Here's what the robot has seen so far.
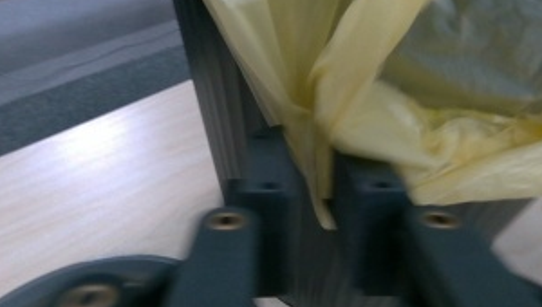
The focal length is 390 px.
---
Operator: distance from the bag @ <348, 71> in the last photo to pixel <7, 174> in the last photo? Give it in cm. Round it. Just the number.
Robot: 39
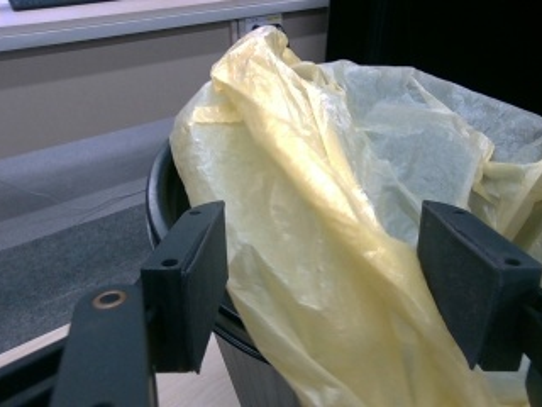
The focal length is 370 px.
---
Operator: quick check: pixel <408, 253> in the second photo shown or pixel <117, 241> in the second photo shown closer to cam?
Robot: pixel <408, 253> in the second photo shown
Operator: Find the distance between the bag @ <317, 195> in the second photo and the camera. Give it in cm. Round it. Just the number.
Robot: 13
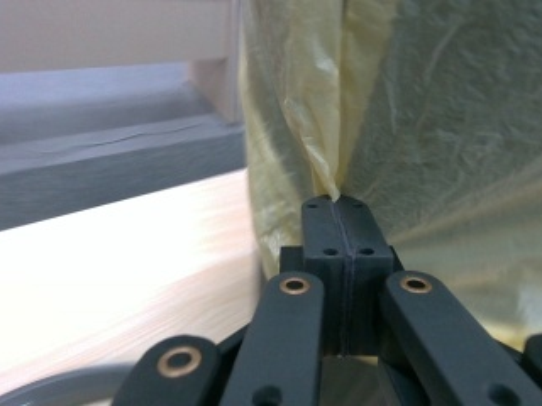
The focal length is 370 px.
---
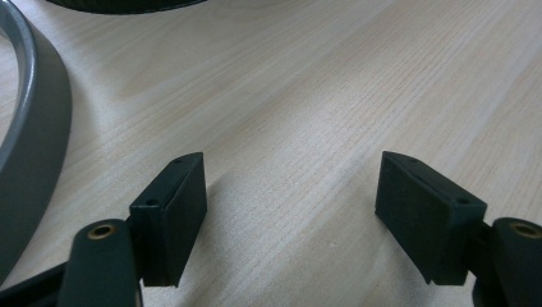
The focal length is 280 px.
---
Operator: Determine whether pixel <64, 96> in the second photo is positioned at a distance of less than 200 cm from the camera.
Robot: yep
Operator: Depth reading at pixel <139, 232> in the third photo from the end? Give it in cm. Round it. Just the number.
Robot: 150
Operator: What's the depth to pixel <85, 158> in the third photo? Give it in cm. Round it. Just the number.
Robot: 148
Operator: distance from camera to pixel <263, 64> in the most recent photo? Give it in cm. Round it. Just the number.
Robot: 15
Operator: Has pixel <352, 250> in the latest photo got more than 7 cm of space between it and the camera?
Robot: yep
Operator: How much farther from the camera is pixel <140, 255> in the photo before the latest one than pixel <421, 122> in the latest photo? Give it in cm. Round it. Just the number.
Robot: 20
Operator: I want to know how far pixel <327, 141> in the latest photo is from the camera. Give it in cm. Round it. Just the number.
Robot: 12
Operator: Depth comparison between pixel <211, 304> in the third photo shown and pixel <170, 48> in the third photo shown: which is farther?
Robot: pixel <170, 48> in the third photo shown
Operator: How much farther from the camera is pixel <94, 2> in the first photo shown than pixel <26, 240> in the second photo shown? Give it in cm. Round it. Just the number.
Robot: 45
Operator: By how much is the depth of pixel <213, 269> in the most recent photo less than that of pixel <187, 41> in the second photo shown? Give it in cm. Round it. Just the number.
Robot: 137
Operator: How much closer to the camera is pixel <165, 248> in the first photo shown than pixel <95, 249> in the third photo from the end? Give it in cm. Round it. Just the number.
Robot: 112
